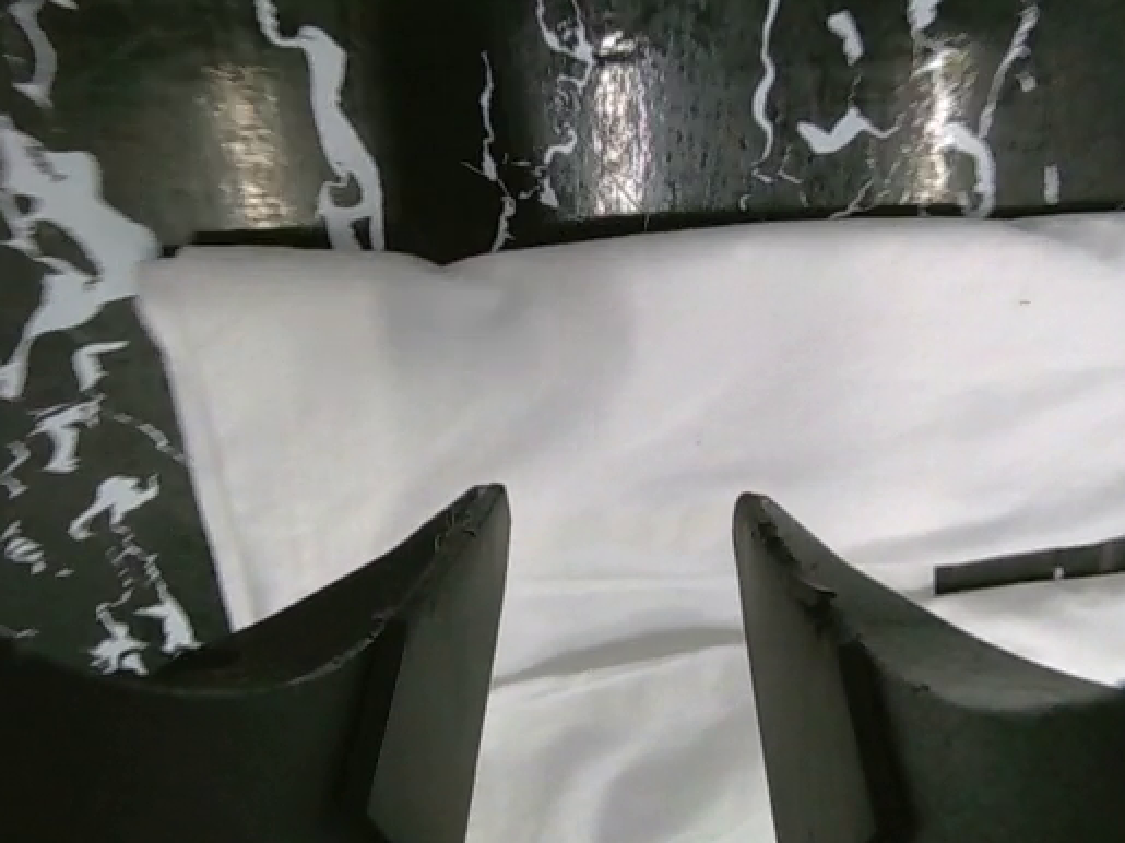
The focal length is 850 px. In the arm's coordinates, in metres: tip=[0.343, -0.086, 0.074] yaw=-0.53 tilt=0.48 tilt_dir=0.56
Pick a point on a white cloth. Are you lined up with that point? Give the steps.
White cloth: at (946, 392)
Going straight down, the gripper lands at: (563, 377)
Gap right in the picture: about 0.105 m
Gap up in the picture: about -0.013 m
Picture right, in the arm's axes = (cos(yaw), sin(yaw)) = (cos(-0.53), sin(-0.53)) = (0.863, -0.506)
Picture up, in the arm's axes = (-sin(yaw), cos(yaw)) = (0.506, 0.863)
Move = gap right * picture right + gap up * picture up = 0.105 * (0.863, -0.506) + (-0.013) * (0.506, 0.863) = (0.084, -0.064) m
New position = tip + move = (0.343, -0.086) + (0.084, -0.064) = (0.427, -0.150) m
Length of the move = sqrt(0.084^2 + (-0.064)^2) = 0.106 m
Lined up (within 0.02 m)? 0.106 >= 0.02, so no
